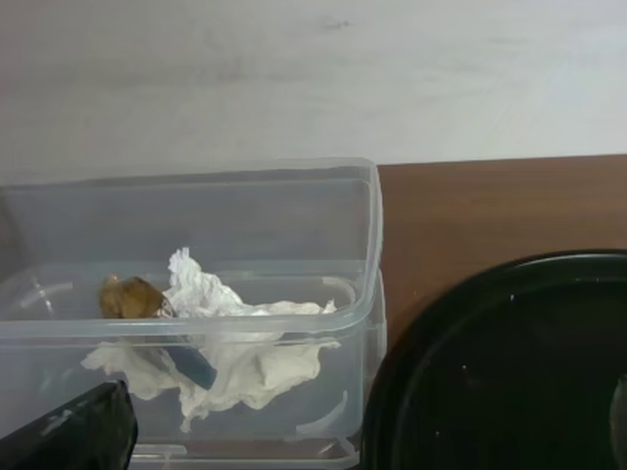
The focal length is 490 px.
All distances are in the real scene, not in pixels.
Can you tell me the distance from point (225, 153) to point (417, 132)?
0.245 meters

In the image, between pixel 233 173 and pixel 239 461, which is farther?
pixel 233 173

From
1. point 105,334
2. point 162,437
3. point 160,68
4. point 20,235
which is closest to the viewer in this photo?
point 105,334

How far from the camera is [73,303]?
43.3 centimetres

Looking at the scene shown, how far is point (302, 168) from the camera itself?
0.381 m

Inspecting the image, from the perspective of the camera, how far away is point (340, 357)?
1.092 ft

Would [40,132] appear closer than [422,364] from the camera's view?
No

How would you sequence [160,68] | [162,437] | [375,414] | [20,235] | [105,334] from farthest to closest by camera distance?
1. [160,68]
2. [20,235]
3. [162,437]
4. [375,414]
5. [105,334]

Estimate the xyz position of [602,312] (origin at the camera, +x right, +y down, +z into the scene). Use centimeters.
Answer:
(21.6, 5.8, 34.3)

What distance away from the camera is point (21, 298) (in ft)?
1.453

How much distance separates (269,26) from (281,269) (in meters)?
0.294

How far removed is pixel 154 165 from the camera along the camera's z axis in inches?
26.11

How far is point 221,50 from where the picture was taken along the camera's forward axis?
0.578 metres

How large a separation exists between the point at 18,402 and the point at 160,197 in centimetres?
17.1

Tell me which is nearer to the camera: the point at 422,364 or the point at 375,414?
the point at 375,414

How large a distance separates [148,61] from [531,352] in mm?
518

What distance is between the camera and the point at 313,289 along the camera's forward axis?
40.5 cm

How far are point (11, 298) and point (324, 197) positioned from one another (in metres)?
0.274

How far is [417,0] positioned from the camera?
52.6 centimetres

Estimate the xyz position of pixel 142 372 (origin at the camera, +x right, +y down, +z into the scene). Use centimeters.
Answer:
(-9.8, 8.0, 30.1)

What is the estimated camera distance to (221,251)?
17.27 inches

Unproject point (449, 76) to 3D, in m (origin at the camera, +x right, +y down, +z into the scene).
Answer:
(0.161, -0.188, 0.563)

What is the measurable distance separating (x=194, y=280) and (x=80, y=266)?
0.410ft
